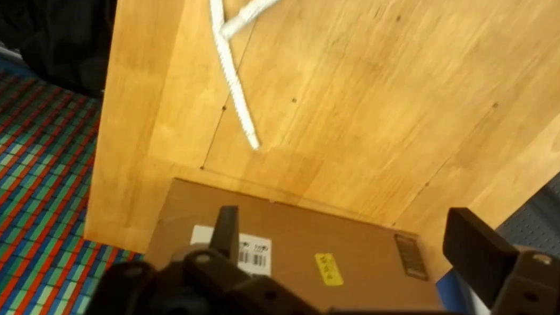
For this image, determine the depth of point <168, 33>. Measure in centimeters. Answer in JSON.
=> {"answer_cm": 43.2}
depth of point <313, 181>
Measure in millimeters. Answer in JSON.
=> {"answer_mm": 562}
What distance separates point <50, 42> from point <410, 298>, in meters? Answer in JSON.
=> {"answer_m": 1.303}
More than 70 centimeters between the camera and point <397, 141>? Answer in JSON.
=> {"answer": false}
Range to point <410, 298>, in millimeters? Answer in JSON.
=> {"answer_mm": 517}
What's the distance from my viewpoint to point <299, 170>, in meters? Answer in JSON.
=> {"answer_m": 0.550}
